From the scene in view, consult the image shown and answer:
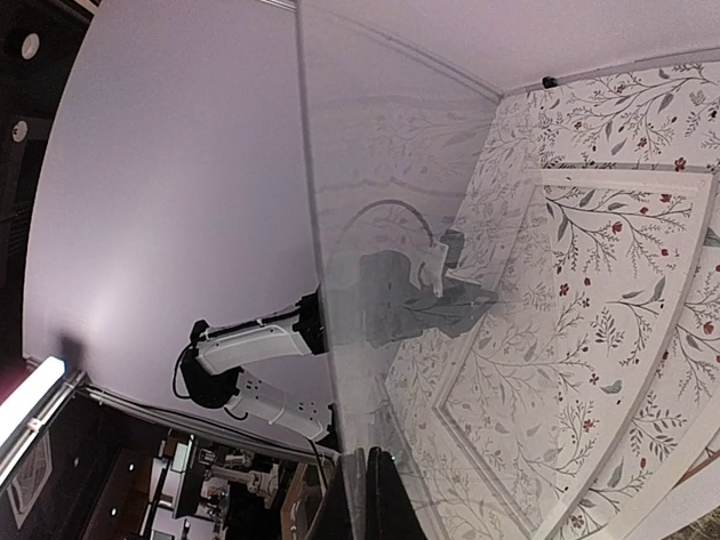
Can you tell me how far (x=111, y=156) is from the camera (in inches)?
27.55

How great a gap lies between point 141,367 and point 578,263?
94.4 cm

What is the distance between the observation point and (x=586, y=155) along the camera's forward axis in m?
0.465

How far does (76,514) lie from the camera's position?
10.412ft

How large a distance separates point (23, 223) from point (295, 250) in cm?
262.4

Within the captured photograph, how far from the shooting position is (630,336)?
328mm

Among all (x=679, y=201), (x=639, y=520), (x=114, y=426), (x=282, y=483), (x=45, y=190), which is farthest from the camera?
(x=282, y=483)

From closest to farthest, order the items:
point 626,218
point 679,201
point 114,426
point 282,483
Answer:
point 679,201 < point 626,218 < point 114,426 < point 282,483

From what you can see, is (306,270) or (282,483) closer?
(306,270)

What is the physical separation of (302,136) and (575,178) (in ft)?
1.755

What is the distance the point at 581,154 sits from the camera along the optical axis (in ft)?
1.565

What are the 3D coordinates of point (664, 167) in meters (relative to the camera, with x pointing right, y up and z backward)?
(0.338, 0.114, -0.330)

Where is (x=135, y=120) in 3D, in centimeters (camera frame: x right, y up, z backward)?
(-47.7, 31.7, -69.1)

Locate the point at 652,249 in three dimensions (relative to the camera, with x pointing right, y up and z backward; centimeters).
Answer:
(30.7, 2.1, -33.0)

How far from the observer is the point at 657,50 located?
13.71 inches

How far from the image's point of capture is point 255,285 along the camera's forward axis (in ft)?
2.746

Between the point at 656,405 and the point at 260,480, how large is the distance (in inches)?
61.95

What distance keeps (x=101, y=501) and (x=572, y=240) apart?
18.669 feet

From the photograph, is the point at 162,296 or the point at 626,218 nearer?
the point at 626,218

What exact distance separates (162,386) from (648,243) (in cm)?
101.2

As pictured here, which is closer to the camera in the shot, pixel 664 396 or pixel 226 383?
pixel 664 396

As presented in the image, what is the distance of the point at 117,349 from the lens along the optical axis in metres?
0.818

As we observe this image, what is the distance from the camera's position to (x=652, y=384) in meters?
0.285
